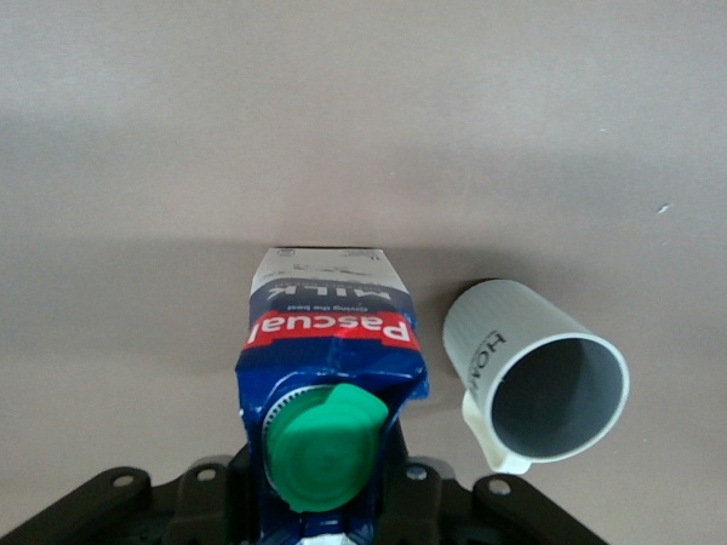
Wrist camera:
Input: What is the distance between the spot at pixel (537, 107) and the spot at pixel (278, 208), measured point to point?
[1] 0.098 m [2] 0.174 m
Output: 2
Input: Say how far the spot at pixel (577, 190) is from the spot at pixel (658, 251).
[1] 0.081 m [2] 0.117 m
Output: 1
Input: Of the two, the spot at pixel (126, 33) and the spot at pixel (577, 190), which one is farther back?
[1] the spot at pixel (126, 33) [2] the spot at pixel (577, 190)
Output: 2
Input: What's the distance to the spot at pixel (658, 251) from the camera position?
[1] 0.477 m [2] 0.334 m [3] 0.233 m
Output: 2
Input: Which of the spot at pixel (537, 107) or the spot at pixel (299, 413) is the shorter distance from the camera?
[1] the spot at pixel (299, 413) [2] the spot at pixel (537, 107)
Output: 1
Input: Give the depth of the spot at pixel (205, 448) relative to the camera.
[1] 0.508 m [2] 0.336 m [3] 0.768 m [4] 0.222 m
Output: 2
